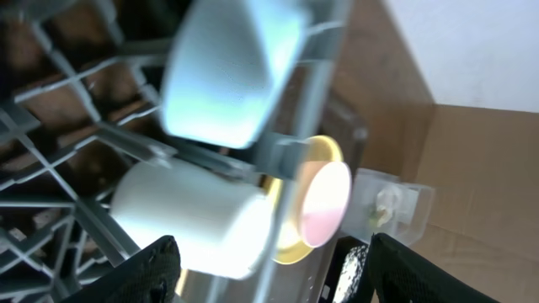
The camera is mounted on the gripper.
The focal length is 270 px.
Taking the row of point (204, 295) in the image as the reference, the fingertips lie above it.
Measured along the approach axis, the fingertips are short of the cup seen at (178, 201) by 2.6 inches.
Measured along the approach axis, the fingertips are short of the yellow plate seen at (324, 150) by 11.7 inches.
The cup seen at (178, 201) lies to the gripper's left.
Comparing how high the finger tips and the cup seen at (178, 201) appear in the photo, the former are lower.
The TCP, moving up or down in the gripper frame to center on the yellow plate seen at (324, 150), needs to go 4.1 inches down.
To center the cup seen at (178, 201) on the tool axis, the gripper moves 2.2 inches left and 1.1 inches down.
